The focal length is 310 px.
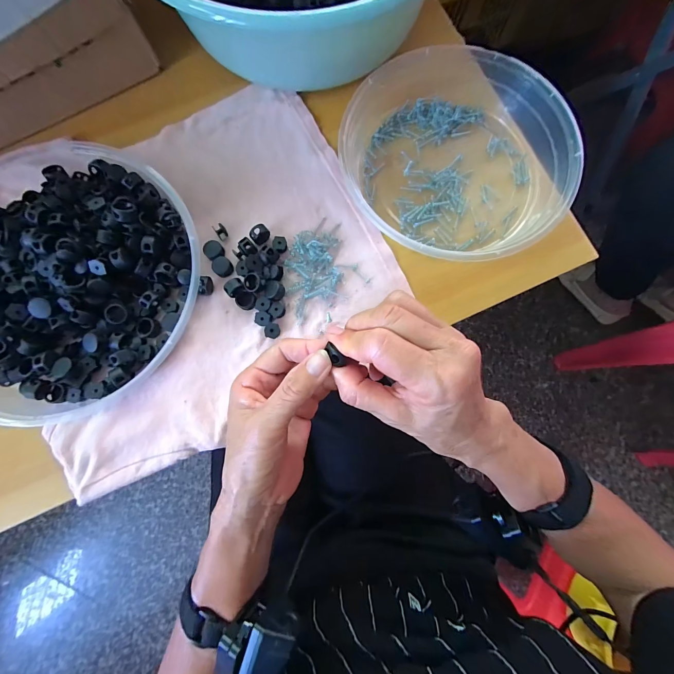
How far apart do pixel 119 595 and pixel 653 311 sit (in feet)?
4.846

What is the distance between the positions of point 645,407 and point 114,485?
1.102 meters

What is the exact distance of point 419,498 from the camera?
1.102 ft

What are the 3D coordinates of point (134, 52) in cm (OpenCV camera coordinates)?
(-19.6, -27.4, 29.8)

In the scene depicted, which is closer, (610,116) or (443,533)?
(443,533)

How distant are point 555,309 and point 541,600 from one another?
25.52 inches

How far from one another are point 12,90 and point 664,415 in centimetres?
127.7

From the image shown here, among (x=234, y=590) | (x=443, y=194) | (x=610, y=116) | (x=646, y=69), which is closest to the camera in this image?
(x=234, y=590)

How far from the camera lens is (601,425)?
78.5cm

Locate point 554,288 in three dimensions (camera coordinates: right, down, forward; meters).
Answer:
(0.591, -0.130, 0.838)

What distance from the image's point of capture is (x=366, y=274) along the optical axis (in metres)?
0.285

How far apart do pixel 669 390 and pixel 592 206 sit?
1.694 ft

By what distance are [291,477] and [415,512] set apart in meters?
0.181

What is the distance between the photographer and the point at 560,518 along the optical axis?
0.222 m

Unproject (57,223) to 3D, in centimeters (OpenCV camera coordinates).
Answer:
(-22.9, -9.3, 25.3)

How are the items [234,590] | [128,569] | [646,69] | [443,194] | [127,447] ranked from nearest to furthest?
1. [234,590]
2. [127,447]
3. [443,194]
4. [646,69]
5. [128,569]

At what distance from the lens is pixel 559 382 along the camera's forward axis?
0.803 meters

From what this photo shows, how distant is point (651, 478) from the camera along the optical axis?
0.754m

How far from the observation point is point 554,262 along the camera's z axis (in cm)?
29.1

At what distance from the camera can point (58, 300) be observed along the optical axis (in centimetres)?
24.7

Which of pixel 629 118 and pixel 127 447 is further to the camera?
pixel 629 118

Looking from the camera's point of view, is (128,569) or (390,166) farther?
(128,569)

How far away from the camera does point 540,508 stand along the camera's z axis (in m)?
0.224
